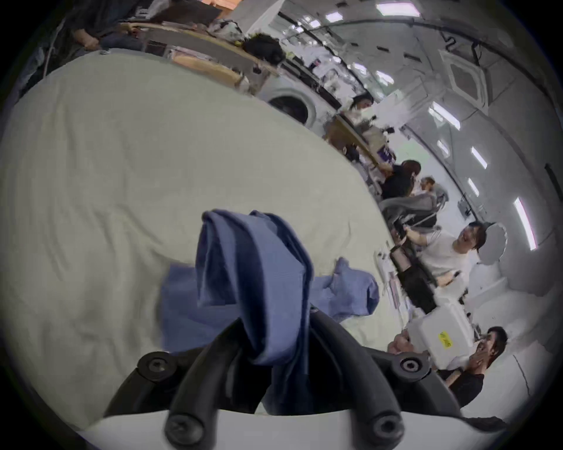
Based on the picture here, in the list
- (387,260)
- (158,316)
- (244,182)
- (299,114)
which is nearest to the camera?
(158,316)

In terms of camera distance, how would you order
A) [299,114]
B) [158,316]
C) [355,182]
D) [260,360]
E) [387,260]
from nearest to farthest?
1. [260,360]
2. [158,316]
3. [387,260]
4. [355,182]
5. [299,114]

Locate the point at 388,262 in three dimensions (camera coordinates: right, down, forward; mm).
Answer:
(406, 141, 543)

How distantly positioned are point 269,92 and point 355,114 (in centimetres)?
137.1

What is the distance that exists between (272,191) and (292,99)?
104.4 centimetres

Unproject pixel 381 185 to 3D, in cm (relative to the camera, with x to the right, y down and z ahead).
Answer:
(93.4, -37.1, 135.4)

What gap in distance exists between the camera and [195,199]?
0.760 ft

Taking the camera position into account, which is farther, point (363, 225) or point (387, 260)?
point (363, 225)

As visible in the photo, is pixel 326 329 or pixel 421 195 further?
pixel 421 195

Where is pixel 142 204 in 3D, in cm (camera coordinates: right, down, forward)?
(-18.5, -2.8, 17.2)

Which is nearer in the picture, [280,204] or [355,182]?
[280,204]

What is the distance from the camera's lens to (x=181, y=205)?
0.694 feet

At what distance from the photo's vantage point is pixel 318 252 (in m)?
0.360

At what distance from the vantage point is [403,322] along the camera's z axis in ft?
1.706

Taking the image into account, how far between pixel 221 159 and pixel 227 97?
396mm

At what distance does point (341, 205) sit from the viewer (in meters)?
0.576

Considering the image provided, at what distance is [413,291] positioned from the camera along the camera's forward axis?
0.588ft

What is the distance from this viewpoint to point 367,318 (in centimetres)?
37.0

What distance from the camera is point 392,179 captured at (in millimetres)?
1288

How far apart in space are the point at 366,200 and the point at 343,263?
669mm

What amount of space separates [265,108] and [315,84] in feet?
1.873

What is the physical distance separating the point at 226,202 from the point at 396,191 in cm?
153.1

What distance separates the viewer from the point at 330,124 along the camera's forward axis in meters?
1.210
